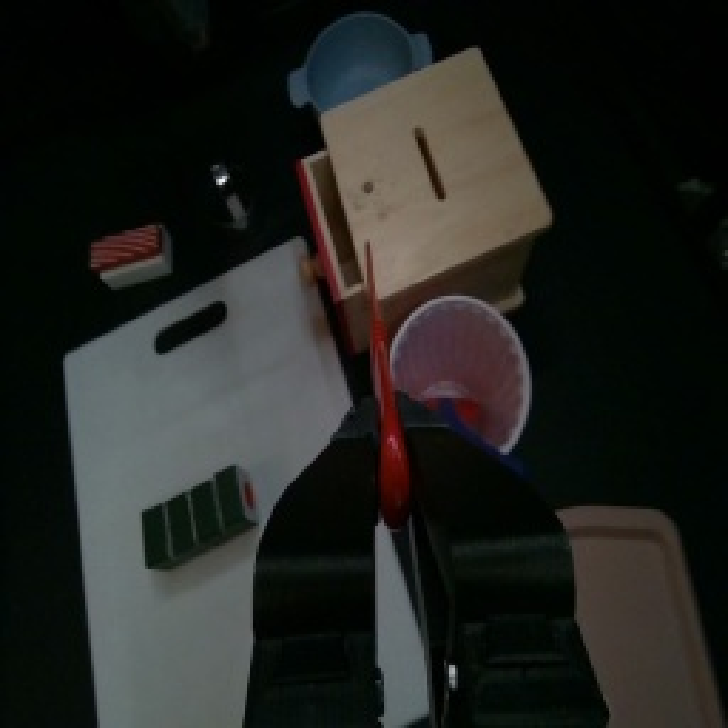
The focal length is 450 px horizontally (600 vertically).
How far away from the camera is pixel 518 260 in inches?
15.10

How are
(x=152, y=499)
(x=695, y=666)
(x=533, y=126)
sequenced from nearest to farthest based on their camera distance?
(x=695, y=666), (x=152, y=499), (x=533, y=126)

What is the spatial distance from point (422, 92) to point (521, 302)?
0.582ft

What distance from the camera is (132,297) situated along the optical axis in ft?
1.596

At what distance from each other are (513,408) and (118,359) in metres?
0.397

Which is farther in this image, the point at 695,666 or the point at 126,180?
the point at 126,180

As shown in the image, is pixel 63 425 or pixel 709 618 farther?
pixel 63 425

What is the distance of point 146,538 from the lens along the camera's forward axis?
0.381 metres

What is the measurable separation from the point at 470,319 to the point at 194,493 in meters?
0.258

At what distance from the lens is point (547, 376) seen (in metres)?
0.423

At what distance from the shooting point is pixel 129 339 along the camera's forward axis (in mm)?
472

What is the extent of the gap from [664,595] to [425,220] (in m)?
0.304

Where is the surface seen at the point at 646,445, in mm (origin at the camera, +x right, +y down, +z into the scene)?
(253, 54, 398)

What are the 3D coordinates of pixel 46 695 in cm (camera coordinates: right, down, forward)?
(-27.9, 21.6, 38.5)

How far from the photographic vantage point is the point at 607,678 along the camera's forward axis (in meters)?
0.352

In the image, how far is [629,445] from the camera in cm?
39.9

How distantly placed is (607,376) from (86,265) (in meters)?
0.562

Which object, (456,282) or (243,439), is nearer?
(456,282)

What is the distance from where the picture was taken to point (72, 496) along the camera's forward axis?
432 mm

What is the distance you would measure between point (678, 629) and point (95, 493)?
1.729 ft

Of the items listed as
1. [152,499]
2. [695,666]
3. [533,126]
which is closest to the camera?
[695,666]

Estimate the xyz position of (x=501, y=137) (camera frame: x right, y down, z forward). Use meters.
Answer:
(0.113, -0.142, 0.371)

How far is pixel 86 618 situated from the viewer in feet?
1.311
